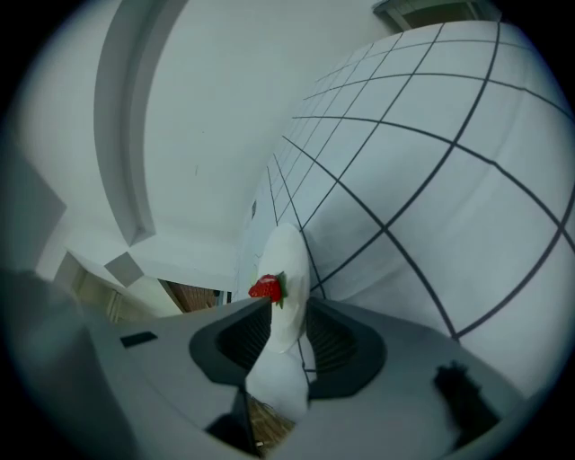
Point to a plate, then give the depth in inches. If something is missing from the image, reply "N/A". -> [287, 256], 6.0 in
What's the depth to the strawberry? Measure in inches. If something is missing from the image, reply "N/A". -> 5.4
